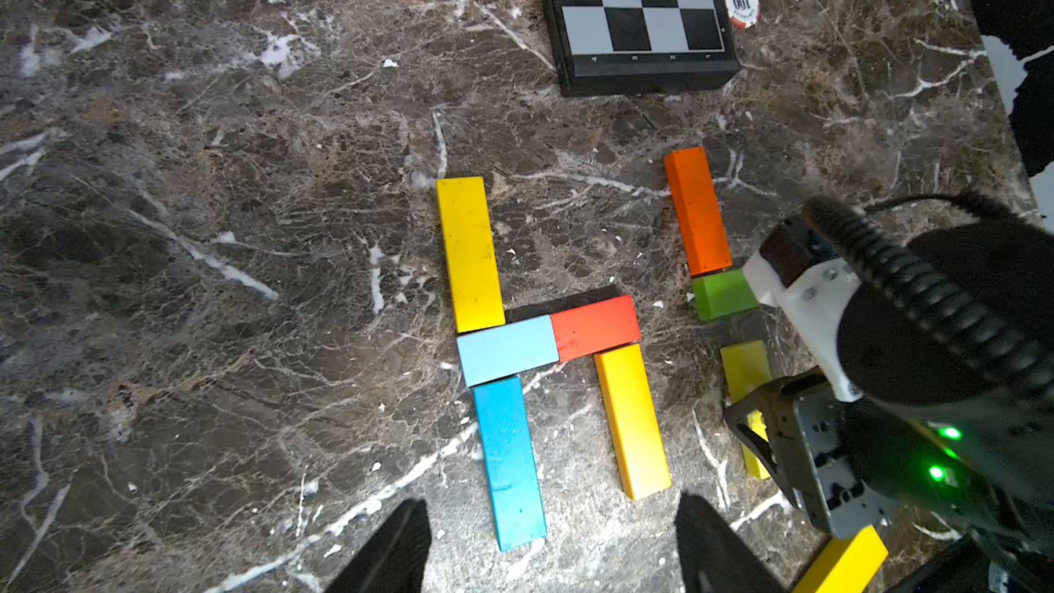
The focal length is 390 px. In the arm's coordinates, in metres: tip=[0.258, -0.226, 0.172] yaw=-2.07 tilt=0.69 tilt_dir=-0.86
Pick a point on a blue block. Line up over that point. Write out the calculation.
Blue block: at (500, 400)
Spot straight below the gripper: (479, 426)
Offset right in the image ~ 0.012 m
Offset up in the image ~ 0.014 m
Image right, in the arm's axes = (cos(yaw), sin(yaw)) = (cos(-2.07), sin(-2.07)) = (-0.479, -0.878)
Image up, in the arm's axes = (-sin(yaw), cos(yaw)) = (0.878, -0.479)
Move = offset right * image right + offset up * image up = 0.012 * (-0.479, -0.878) + 0.014 * (0.878, -0.479) = (0.007, -0.017) m
New position = tip + move = (0.258, -0.226) + (0.007, -0.017) = (0.265, -0.243) m
Distance to move = sqrt(0.007**2 + (-0.017)**2) = 0.018 m
Lined up before moving (within 0.02 m)? 0.018 < 0.02, so yes
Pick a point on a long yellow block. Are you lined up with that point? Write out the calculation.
Long yellow block: at (635, 431)
Spot straight below the gripper: (479, 426)
Offset right in the image ~ 0.102 m
Offset up in the image ~ -0.007 m
Image right, in the arm's axes = (cos(yaw), sin(yaw)) = (cos(-2.07), sin(-2.07)) = (-0.479, -0.878)
Image up, in the arm's axes = (-sin(yaw), cos(yaw)) = (0.878, -0.479)
Move = offset right * image right + offset up * image up = 0.102 * (-0.479, -0.878) + (-0.007) * (0.878, -0.479) = (-0.055, -0.086) m
New position = tip + move = (0.258, -0.226) + (-0.055, -0.086) = (0.203, -0.312) m
Distance to move = sqrt((-0.055)**2 + (-0.086)**2) = 0.102 m
Lined up (within 0.02 m)? 0.102 >= 0.02, so no
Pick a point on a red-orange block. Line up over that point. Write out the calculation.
Red-orange block: at (685, 163)
Spot straight below the gripper: (479, 426)
Offset right in the image ~ 0.150 m
Offset up in the image ~ 0.173 m
Image right, in the arm's axes = (cos(yaw), sin(yaw)) = (cos(-2.07), sin(-2.07)) = (-0.479, -0.878)
Image up, in the arm's axes = (-sin(yaw), cos(yaw)) = (0.878, -0.479)
Move = offset right * image right + offset up * image up = 0.150 * (-0.479, -0.878) + 0.173 * (0.878, -0.479) = (0.080, -0.215) m
New position = tip + move = (0.258, -0.226) + (0.080, -0.215) = (0.338, -0.441) m
Distance to move = sqrt(0.080**2 + (-0.215)**2) = 0.229 m
Lined up before moving (within 0.02 m)? 0.229 >= 0.02, so no
